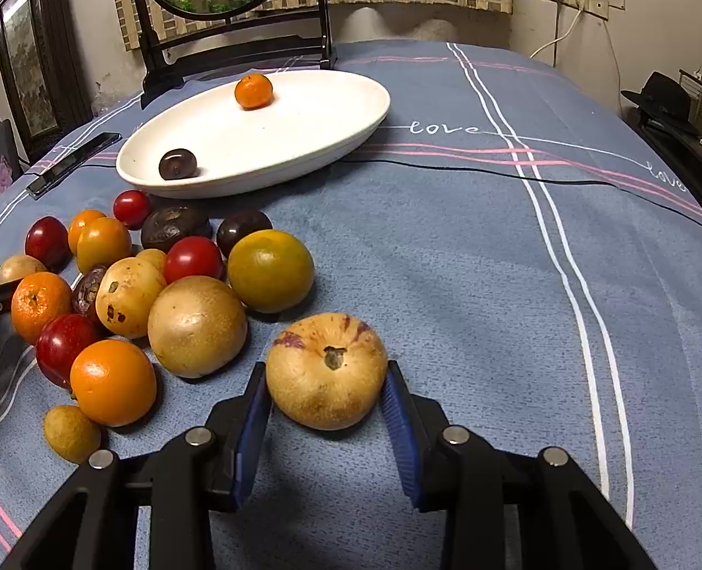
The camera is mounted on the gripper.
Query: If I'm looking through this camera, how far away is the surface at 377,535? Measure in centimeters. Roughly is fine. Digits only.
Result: 9
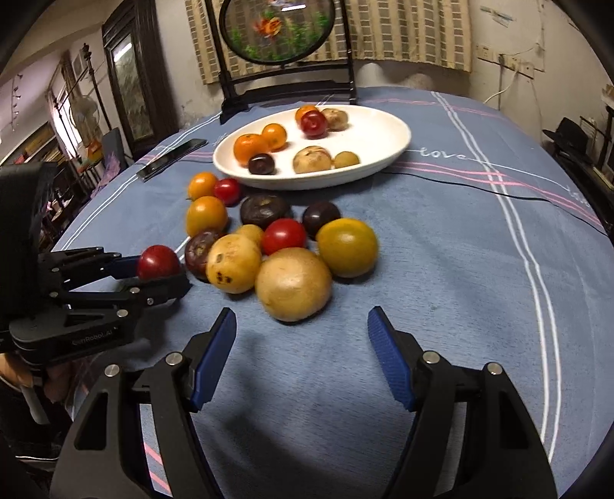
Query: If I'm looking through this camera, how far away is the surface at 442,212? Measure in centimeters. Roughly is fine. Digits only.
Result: 18
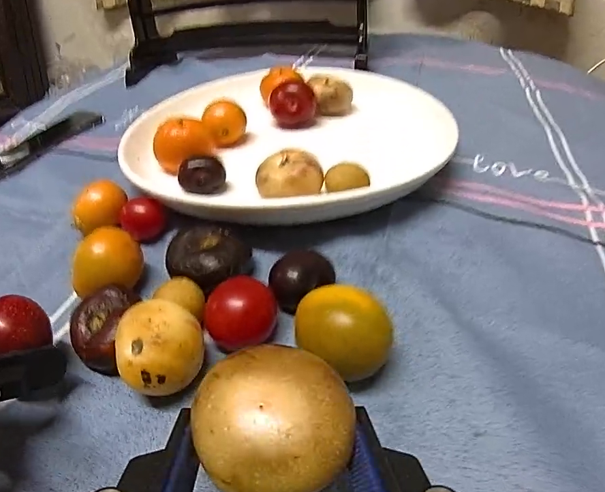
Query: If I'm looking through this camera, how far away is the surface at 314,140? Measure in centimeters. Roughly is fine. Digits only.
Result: 33
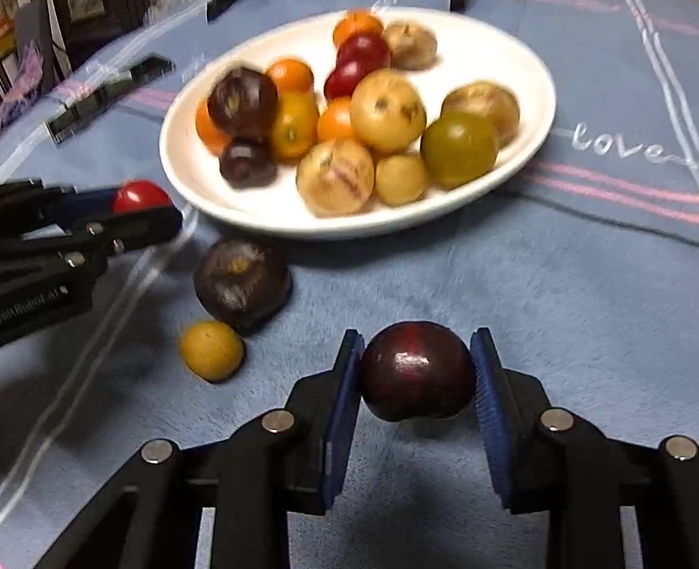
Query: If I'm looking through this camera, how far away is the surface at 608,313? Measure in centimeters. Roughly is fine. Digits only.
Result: 16
